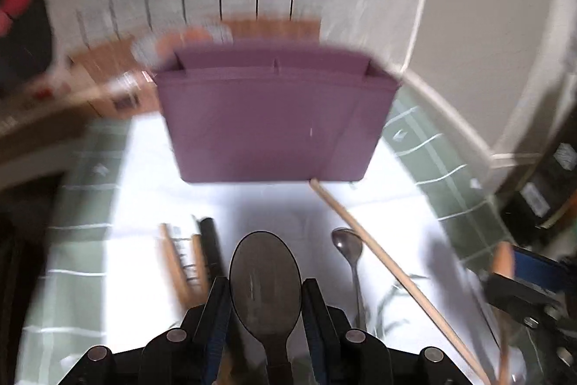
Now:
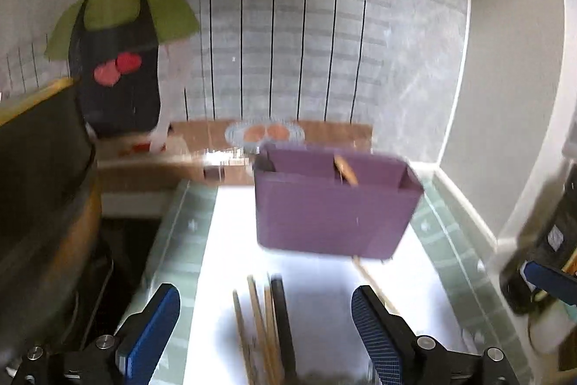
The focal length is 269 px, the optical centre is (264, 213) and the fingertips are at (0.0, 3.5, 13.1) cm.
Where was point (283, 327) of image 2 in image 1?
[220, 291]
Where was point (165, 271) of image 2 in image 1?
[67, 237]
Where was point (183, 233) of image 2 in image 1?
[90, 183]
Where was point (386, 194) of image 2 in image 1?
[347, 86]
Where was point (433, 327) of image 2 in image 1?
[425, 267]
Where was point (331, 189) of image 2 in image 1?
[268, 84]
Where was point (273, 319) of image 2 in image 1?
[204, 281]
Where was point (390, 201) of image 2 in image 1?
[353, 97]
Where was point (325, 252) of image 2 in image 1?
[272, 178]
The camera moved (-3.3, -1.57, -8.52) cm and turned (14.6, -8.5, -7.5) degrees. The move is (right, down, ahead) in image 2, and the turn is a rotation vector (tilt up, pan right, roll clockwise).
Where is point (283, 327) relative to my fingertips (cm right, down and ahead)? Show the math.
Match in image 1: (220, 291)
Lens distortion: too large to triangulate
Estimated depth ≈ 24.9 cm
Right of the camera ≈ 1.9 cm
Down from the camera ≈ 11.3 cm
Offset = (right, down, depth) − fingertips = (1.9, 11.3, 24.9) − (0.0, 3.5, 13.1) = (1.9, 7.8, 11.8) cm
Would the fingertips close on that exact spot? no
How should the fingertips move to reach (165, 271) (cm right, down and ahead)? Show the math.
Match in image 1: (67, 237)
Lens distortion: too large to triangulate
Estimated depth ≈ 28.7 cm
Right of the camera ≈ -11.3 cm
Down from the camera ≈ 6.6 cm
Offset = (right, down, depth) − fingertips = (-11.3, 6.6, 28.7) − (0.0, 3.5, 13.1) = (-11.3, 3.1, 15.6) cm
Would the fingertips close on that exact spot? no
